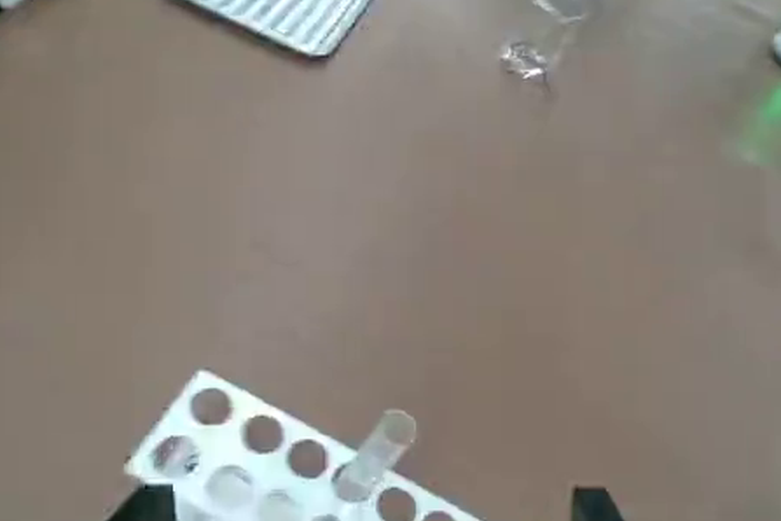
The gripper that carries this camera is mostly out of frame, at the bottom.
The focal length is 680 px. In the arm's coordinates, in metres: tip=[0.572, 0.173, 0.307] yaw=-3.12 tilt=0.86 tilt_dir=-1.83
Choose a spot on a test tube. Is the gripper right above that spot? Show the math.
Test tube: pixel (373, 455)
Spot straight below the gripper: below the picture
Gap right in the picture ≈ 0.037 m
Gap up in the picture ≈ 0.086 m
Picture right, in the arm's axes = (cos(yaw), sin(yaw)) = (cos(-3.12), sin(-3.12)) = (-1.000, -0.022)
Picture up, in the arm's axes = (-sin(yaw), cos(yaw)) = (0.022, -1.000)
Move = gap right · picture right + gap up · picture up = 0.037 · (-1.000, -0.022) + 0.086 · (0.022, -1.000) = (-0.035, -0.087) m
Target = tip + move = (0.572, 0.173) + (-0.035, -0.087) = (0.537, 0.086) m
Distance to move = √((-0.035)² + (-0.087)²) = 0.094 m
Lined up (within 0.02 m)? 0.094 ≥ 0.02, so no
